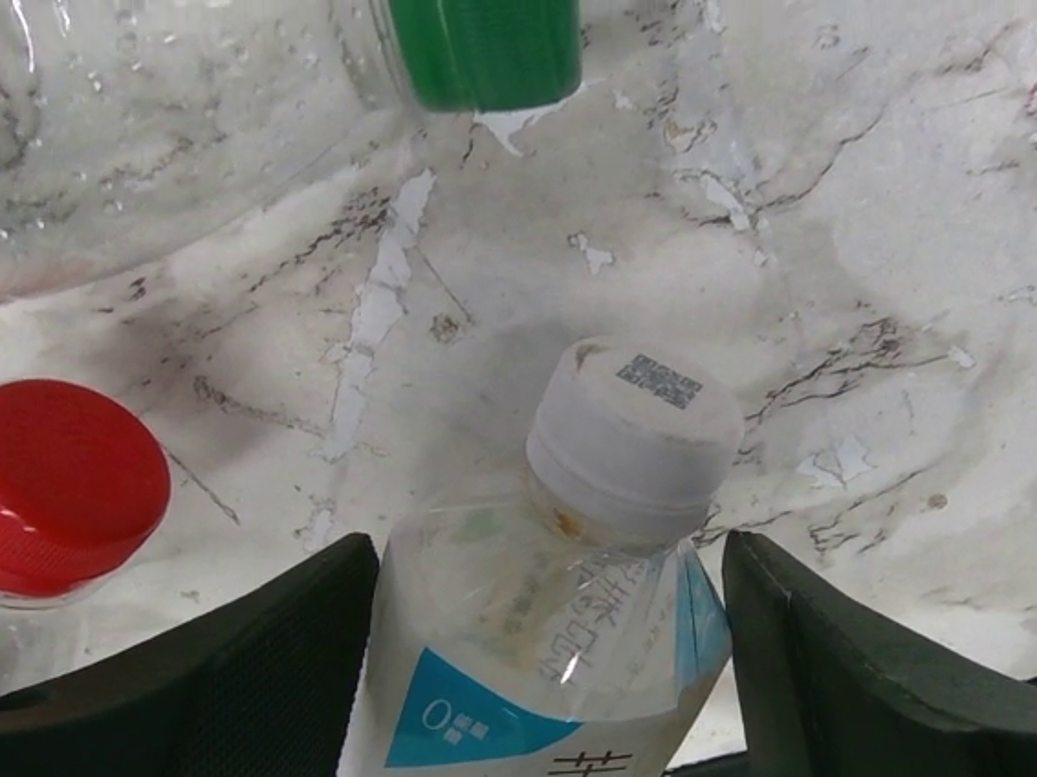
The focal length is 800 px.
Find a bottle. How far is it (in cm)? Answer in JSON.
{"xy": [550, 640], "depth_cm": 11.5}
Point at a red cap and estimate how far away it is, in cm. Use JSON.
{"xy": [44, 475], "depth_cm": 11.6}
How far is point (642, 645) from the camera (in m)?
0.12
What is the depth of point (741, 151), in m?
0.13
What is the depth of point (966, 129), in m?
0.13
